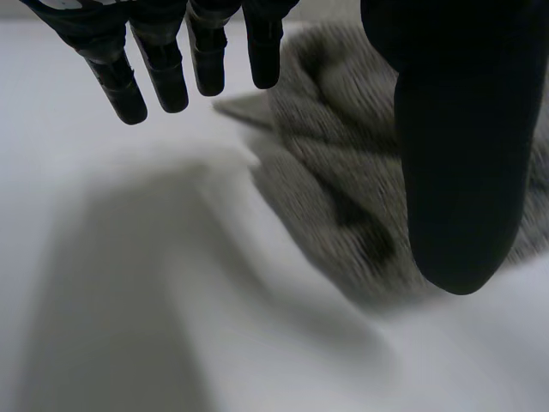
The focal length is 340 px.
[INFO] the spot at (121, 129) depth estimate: 16 inches.
